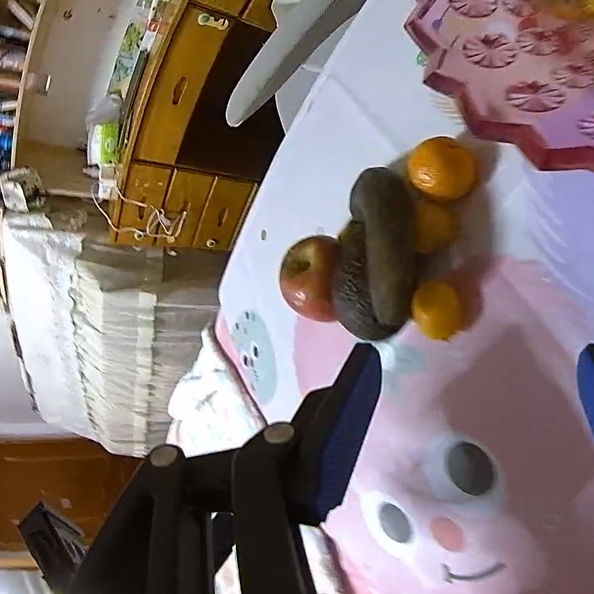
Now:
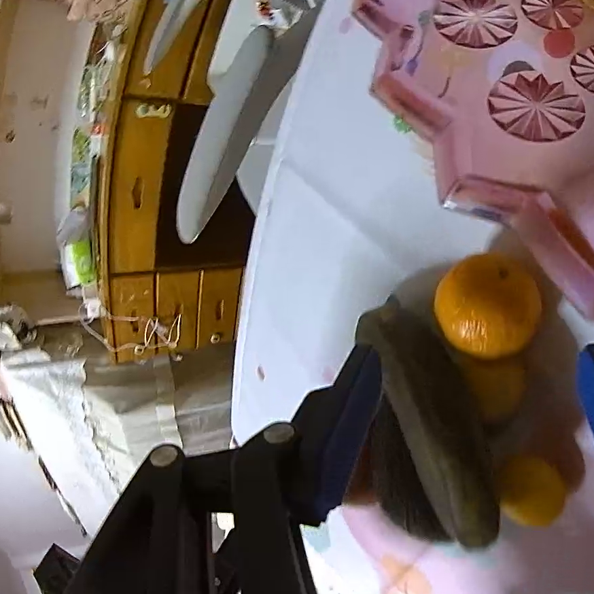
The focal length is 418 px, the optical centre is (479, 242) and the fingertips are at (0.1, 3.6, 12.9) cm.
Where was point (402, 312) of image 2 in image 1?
[388, 171]
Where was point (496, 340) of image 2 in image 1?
[439, 184]
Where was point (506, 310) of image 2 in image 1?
[449, 167]
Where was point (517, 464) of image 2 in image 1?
[433, 283]
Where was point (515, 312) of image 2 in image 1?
[455, 169]
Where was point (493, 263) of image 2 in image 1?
[450, 141]
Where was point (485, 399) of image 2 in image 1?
[423, 232]
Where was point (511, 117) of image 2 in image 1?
[473, 53]
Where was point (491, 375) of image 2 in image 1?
[431, 212]
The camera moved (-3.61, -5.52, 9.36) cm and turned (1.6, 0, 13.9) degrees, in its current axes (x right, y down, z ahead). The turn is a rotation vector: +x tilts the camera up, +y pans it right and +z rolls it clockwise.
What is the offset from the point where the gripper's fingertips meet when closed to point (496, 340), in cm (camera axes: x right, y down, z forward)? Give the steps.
Same point in image 1: (439, 184)
Lens distortion: small
Corrected for the turn = (439, 184) rotated by (-1.6, 0, -13.9) degrees = (428, 207)
Parallax in y = 207 − 340 = -133 px
Pixels from centre = 207 − 242 = -35 px
Depth = (focal length × move down − pixels from centre × move ahead) ÷ parallax = (418 × (-5.52) − (-35) × 9.36) ÷ (-133) = (-2307.36 − (-327.6)) ÷ (-133) = -1979.76 ÷ (-133) = 14.9 cm
Right of the camera = (x − centre x) × depth ÷ focal length = (496 − 479) × 14.9 ÷ 418 = 0.6 cm
Down from the camera = (y − centre y) × depth ÷ focal length = (340 − 242) × 14.9 ÷ 418 = 3.5 cm
Offset = (right, down, depth) − fingertips = (0.6, 3.5, 14.9) − (0.1, 3.6, 12.9) = (0.5, -0.1, 2.0) cm
Between the fingers? no
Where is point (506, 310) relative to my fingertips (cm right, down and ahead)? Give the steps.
Same point in image 1: (449, 167)
Lens distortion: small
Corrected for the turn = (449, 167) rotated by (-1.6, 0, -13.9) degrees = (433, 188)
Parallax in y = 188 − 310 = -122 px
Pixels from centre = 188 − 242 = -54 px
Depth = (focal length × move down − pixels from centre × move ahead) ÷ parallax = (418 × (-5.52) − (-54) × 9.36) ÷ (-122) = (-2307.36 − (-505.44)) ÷ (-122) = -1801.92 ÷ (-122) = 14.8 cm
Right of the camera = (x − centre x) × depth ÷ focal length = (506 − 479) × 14.8 ÷ 418 = 1.0 cm
Down from the camera = (y − centre y) × depth ÷ focal length = (310 − 242) × 14.8 ÷ 418 = 2.4 cm
Offset = (right, down, depth) − fingertips = (1.0, 2.4, 14.8) − (0.1, 3.6, 12.9) = (0.9, -1.2, 1.9) cm
Between the fingers? no
